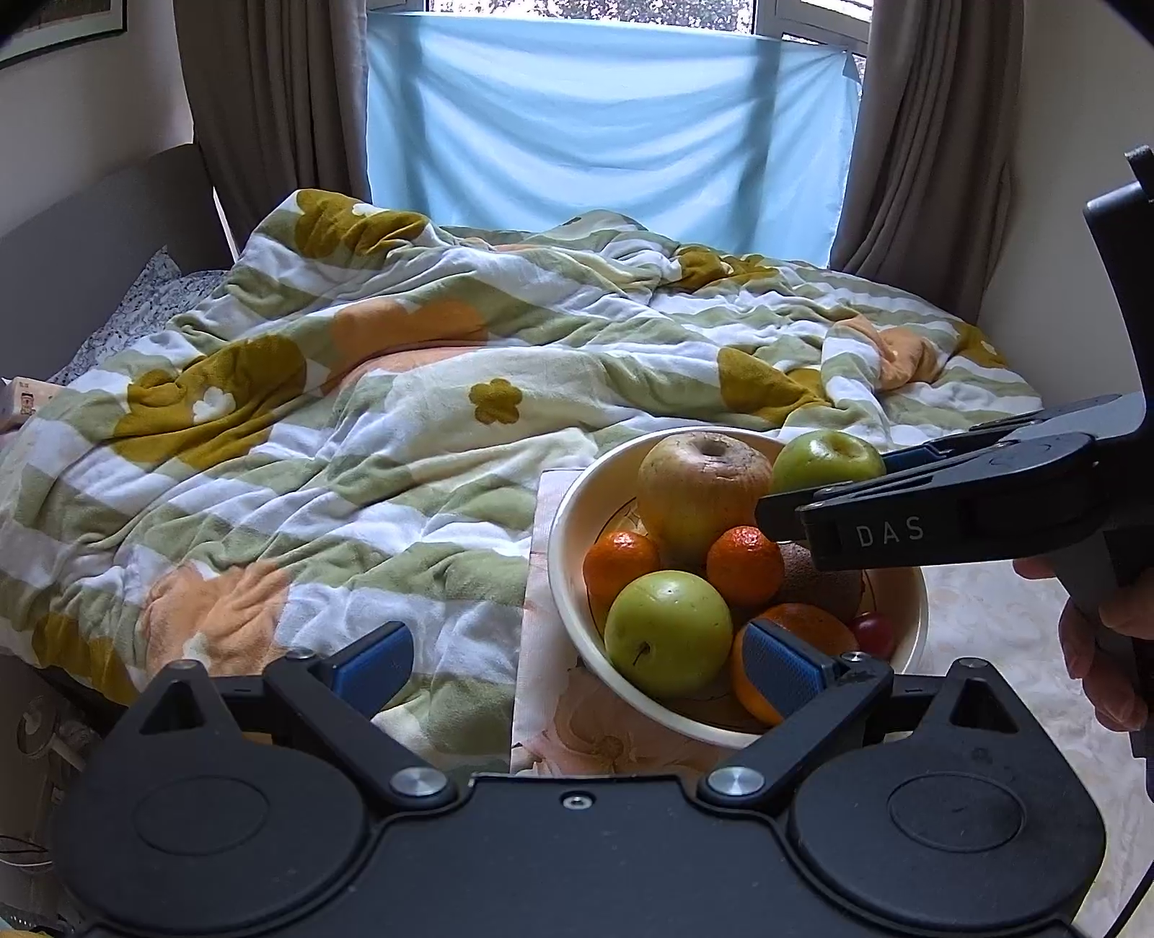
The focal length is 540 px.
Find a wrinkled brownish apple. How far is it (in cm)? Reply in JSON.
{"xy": [703, 483], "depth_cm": 23.8}
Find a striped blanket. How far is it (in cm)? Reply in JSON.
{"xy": [322, 457], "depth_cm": 62.0}
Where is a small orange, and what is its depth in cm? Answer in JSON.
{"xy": [743, 561], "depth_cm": 21.8}
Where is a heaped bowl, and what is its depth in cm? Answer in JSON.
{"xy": [598, 503], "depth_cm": 28.5}
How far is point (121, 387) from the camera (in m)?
0.528
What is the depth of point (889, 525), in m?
0.123
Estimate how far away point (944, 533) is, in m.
0.109
